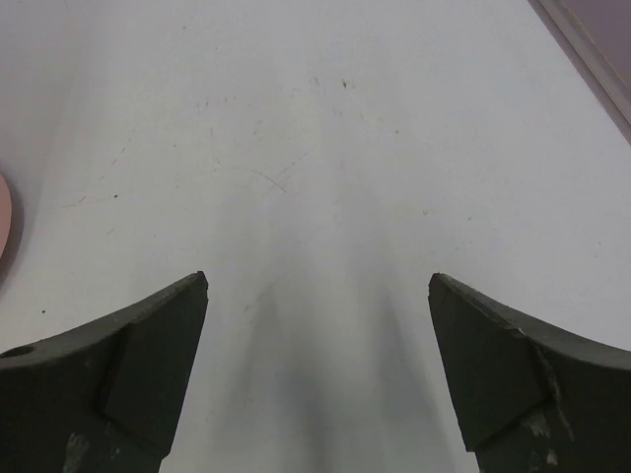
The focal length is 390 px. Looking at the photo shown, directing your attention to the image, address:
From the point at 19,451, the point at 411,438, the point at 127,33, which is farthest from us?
the point at 127,33

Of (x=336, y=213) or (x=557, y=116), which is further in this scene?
(x=557, y=116)

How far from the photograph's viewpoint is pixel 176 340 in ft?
0.392

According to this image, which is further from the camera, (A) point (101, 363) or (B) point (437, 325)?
(B) point (437, 325)

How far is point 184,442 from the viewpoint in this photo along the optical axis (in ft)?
0.612

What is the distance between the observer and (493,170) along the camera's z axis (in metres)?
0.251

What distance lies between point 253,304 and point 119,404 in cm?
13.2

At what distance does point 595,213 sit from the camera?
23.2 centimetres

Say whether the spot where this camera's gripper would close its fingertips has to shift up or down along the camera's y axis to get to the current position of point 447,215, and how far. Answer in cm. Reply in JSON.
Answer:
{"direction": "up", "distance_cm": 3.2}

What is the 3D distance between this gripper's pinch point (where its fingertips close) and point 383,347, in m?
0.075

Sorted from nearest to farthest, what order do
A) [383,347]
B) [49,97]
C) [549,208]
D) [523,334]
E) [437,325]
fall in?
[523,334]
[437,325]
[383,347]
[549,208]
[49,97]

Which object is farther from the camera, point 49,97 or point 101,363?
point 49,97

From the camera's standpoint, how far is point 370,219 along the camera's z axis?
0.240 meters

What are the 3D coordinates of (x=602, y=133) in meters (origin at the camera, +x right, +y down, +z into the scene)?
(0.193, -0.072, 0.260)

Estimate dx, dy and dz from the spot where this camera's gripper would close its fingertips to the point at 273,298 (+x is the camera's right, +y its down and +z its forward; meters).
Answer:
(-0.025, 0.016, 0.070)

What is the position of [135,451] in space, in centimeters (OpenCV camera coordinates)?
(-4.5, 5.2, 9.3)

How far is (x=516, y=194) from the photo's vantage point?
0.793 ft

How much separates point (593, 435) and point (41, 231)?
11.75 inches

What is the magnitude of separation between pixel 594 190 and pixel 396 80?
15.7cm

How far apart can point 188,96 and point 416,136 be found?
0.587 ft

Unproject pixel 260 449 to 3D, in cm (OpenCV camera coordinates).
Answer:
(-2.8, 10.1, 18.3)

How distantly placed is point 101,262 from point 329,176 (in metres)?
0.154

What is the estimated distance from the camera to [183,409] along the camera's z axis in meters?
0.194

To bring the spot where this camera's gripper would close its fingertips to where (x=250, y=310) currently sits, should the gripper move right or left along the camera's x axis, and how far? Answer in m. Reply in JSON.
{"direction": "left", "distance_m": 0.038}

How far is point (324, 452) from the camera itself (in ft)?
0.594

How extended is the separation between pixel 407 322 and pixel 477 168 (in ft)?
0.382

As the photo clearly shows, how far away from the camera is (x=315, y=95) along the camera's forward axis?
0.294 metres
